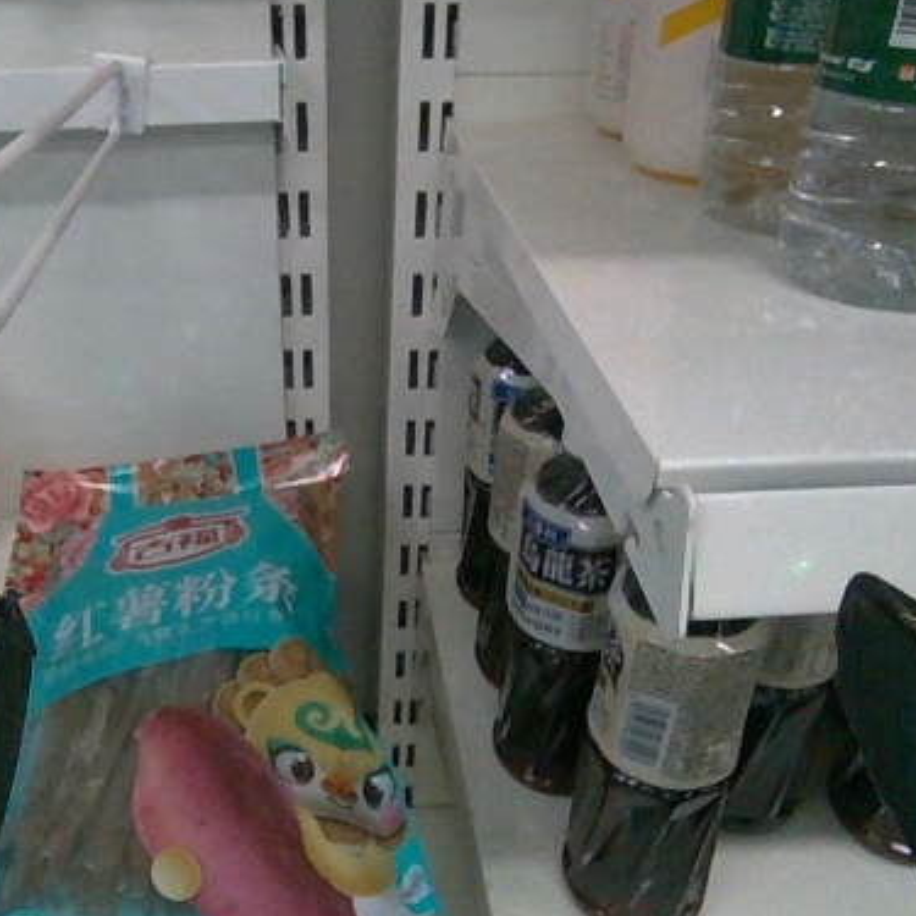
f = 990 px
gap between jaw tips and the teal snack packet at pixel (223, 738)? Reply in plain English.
Distance is 0.328 m.

